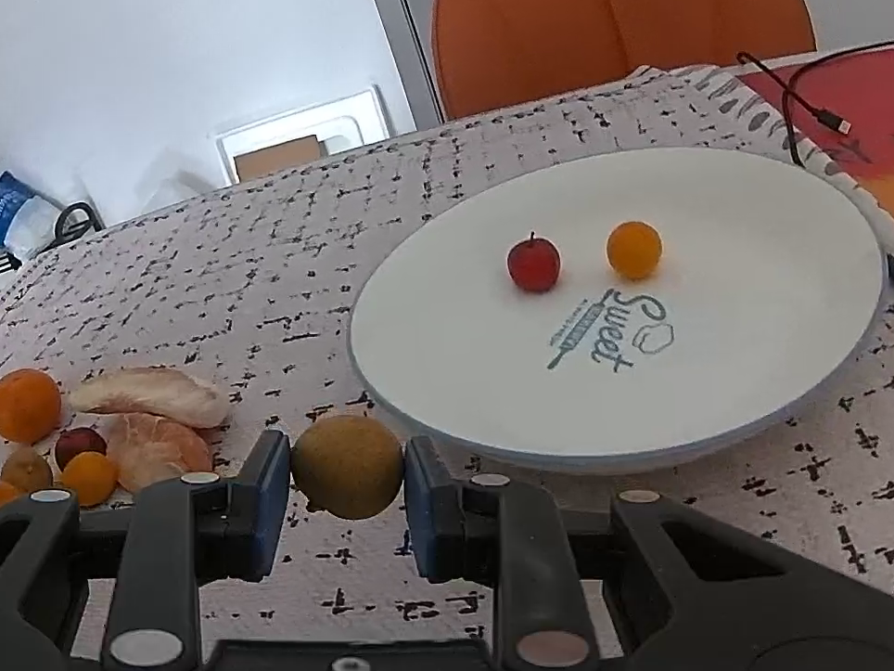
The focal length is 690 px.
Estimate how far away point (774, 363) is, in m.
0.203
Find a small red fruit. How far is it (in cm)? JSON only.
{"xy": [535, 259], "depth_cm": 29.7}
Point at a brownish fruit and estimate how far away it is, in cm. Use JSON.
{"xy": [344, 459], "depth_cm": 12.4}
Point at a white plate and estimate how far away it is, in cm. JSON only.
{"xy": [612, 376], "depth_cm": 24.0}
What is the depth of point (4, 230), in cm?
184.5
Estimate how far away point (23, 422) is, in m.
0.335
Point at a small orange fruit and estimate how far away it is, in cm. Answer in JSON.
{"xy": [633, 251], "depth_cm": 27.6}
